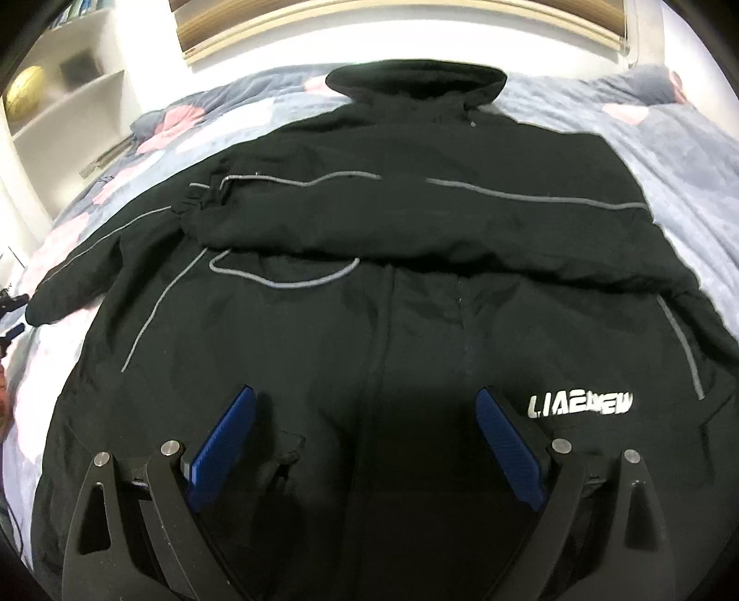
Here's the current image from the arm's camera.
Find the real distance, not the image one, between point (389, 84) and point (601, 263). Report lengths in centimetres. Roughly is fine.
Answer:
about 41 centimetres
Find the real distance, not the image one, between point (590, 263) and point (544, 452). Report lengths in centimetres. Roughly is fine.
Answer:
about 13 centimetres
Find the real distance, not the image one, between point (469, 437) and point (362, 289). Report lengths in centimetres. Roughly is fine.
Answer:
about 9 centimetres
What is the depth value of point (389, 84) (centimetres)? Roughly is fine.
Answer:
about 35 centimetres
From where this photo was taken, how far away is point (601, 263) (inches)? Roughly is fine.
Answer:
about 5 inches
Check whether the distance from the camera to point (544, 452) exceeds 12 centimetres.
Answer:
no
